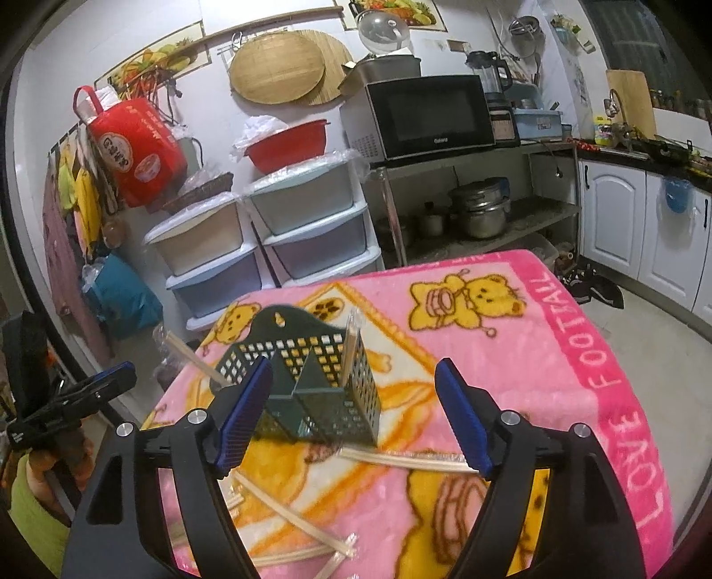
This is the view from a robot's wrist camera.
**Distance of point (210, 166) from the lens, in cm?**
71.6

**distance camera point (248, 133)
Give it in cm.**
73.5

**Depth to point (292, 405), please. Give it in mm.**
262

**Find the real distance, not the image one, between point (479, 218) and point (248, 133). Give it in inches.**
34.6

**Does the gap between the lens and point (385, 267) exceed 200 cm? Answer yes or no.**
no

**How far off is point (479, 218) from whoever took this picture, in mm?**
932

